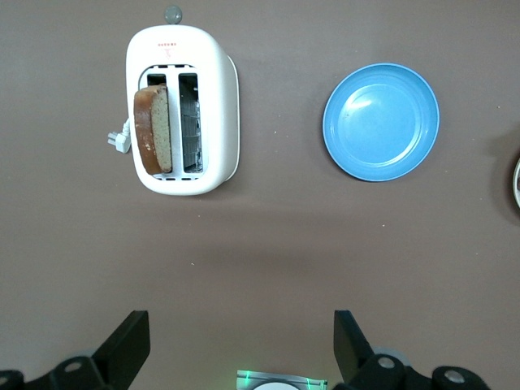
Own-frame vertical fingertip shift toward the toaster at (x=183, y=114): Up
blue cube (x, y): No blue cube in this image
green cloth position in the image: Not in frame
